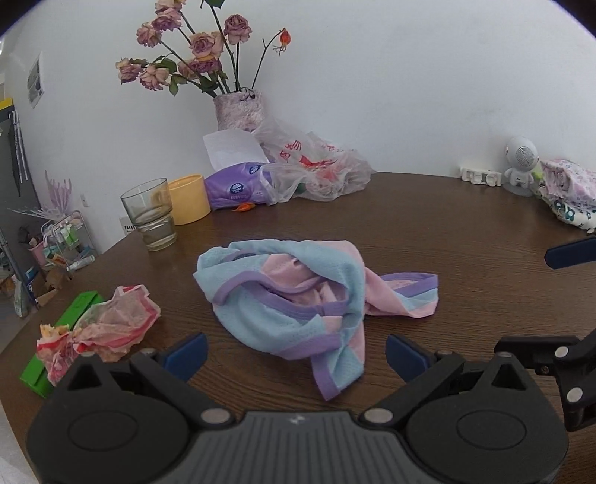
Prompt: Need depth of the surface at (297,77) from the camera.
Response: 56.9 centimeters

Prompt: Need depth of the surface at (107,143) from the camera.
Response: 93.5 centimeters

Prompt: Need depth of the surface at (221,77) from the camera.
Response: 51.7 centimeters

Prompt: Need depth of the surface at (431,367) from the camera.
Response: 8.0 centimeters

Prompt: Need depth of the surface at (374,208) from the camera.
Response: 45.6 centimeters

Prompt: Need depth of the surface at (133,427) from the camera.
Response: 4.8 centimeters

